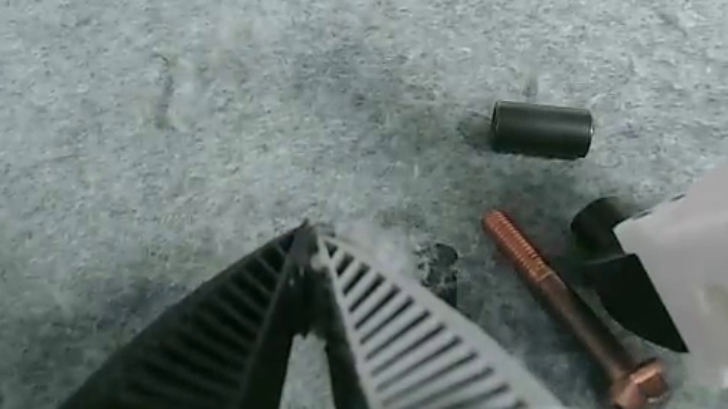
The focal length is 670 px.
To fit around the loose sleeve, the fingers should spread 1.8 centimetres.
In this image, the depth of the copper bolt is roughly 19.9 centimetres.
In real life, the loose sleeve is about 3.5 centimetres long.
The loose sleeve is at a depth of 23.9 centimetres.
